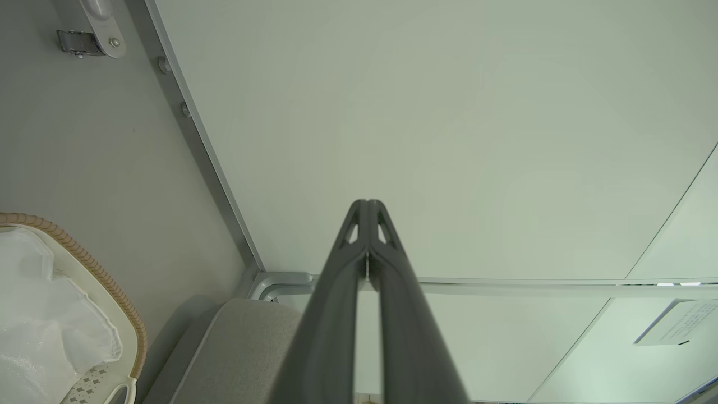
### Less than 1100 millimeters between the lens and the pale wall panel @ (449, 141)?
yep

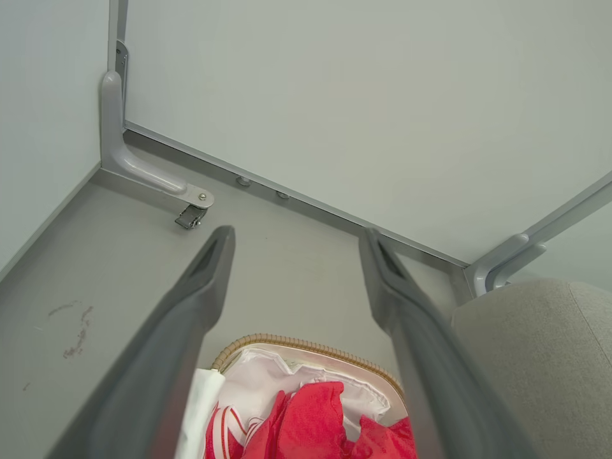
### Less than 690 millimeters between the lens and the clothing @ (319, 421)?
yep

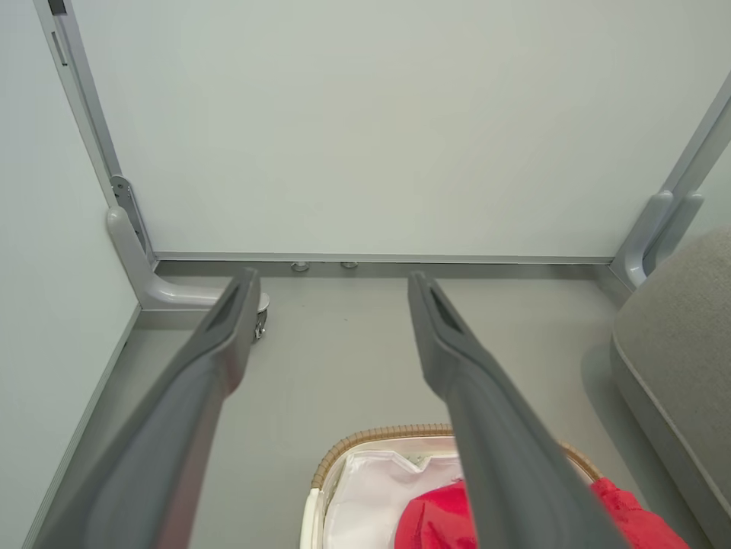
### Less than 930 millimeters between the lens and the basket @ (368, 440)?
yep

